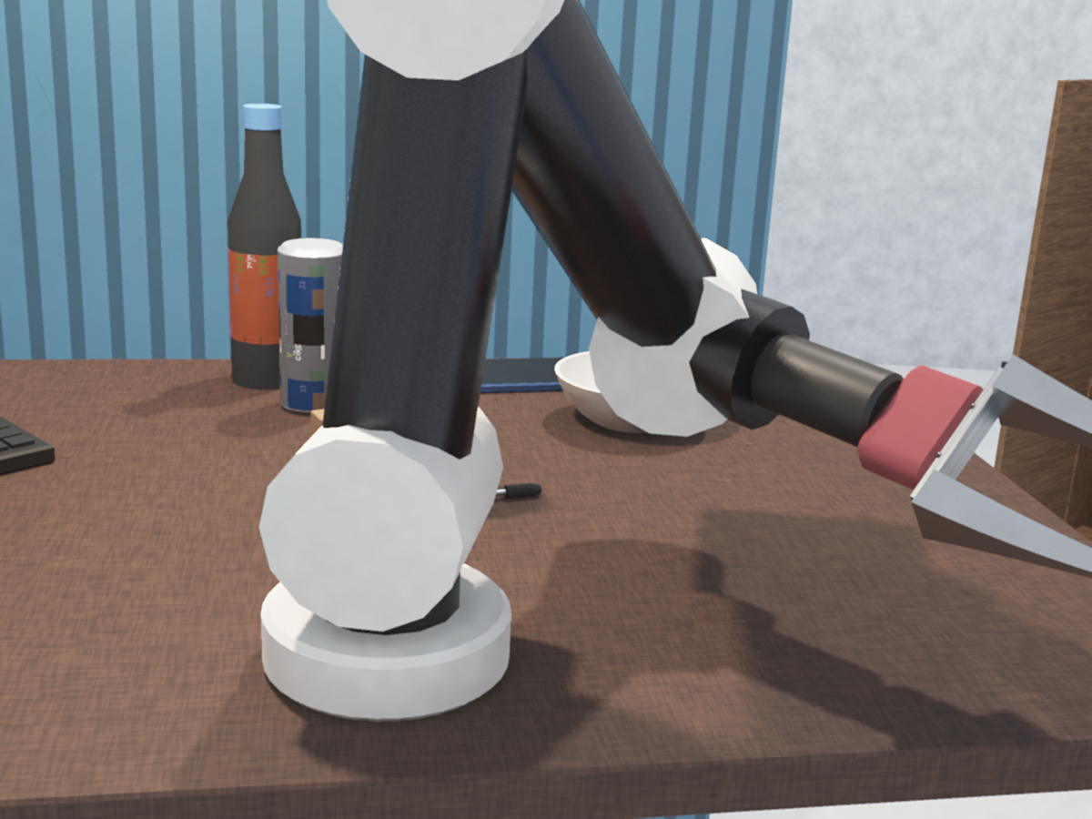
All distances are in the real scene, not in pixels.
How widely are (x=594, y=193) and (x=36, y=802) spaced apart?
382mm

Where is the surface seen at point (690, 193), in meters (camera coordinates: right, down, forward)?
(0.165, -0.248, 1.552)

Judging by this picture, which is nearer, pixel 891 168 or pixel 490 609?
pixel 490 609

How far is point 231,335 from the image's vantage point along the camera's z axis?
1.141m

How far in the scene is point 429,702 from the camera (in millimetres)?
662

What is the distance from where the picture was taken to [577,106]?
63.8 centimetres

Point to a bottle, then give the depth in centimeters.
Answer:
(257, 250), 110.1 centimeters

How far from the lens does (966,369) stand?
4.656 m

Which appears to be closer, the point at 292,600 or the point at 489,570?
the point at 292,600

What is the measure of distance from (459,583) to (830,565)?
0.277 m

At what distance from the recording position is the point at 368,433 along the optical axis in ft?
2.083

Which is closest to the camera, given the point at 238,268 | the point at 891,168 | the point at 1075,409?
the point at 1075,409

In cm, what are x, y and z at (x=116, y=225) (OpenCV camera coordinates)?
(-46.2, -19.8, 145.7)

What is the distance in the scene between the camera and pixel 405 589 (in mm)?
645

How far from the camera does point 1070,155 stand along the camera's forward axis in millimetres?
2350

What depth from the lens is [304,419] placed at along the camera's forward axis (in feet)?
3.527

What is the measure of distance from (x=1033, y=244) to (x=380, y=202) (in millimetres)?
2002

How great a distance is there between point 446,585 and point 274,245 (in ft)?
1.765

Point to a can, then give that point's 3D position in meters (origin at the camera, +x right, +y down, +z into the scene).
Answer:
(306, 319), at (-0.187, -0.070, 1.054)
